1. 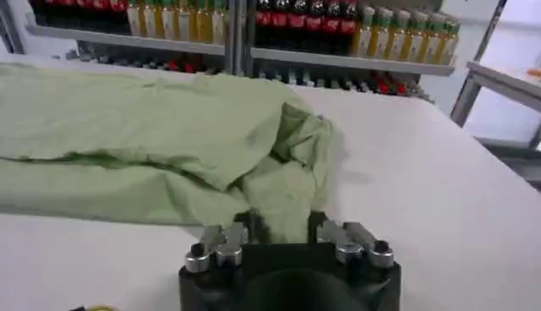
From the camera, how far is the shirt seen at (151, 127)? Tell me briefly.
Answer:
33.2 cm from the camera.
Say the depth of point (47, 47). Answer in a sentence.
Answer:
Point (47, 47) sits about 185.9 cm away.
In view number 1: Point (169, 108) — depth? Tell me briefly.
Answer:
Looks like 38.9 cm.
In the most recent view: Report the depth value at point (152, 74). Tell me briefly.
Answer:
55.0 cm from the camera.
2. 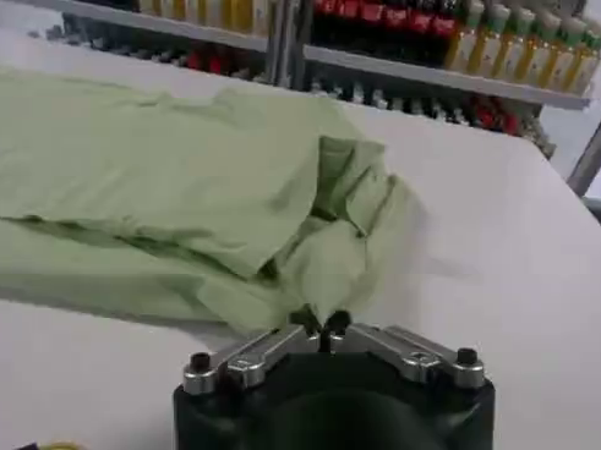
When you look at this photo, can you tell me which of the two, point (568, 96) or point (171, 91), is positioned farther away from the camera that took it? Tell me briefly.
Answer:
Point (568, 96).
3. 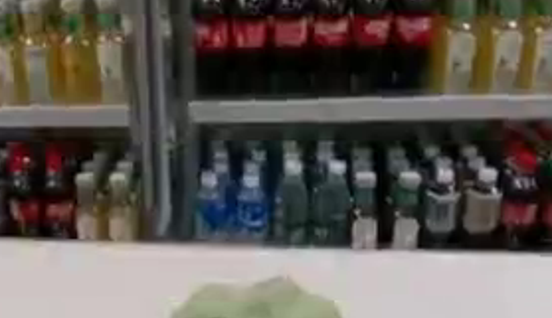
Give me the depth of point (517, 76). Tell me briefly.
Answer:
Roughly 125.0 cm from the viewpoint.
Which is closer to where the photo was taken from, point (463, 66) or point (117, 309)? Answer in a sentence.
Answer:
That's point (117, 309).
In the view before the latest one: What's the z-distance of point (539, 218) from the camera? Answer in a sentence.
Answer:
Its depth is about 40.6 cm.
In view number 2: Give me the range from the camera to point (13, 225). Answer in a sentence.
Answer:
It's roughly 28.2 cm from the lens.
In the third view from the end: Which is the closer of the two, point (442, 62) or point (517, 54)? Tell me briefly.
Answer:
Point (442, 62).
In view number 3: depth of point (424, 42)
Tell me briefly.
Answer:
Maybe 123.5 cm.
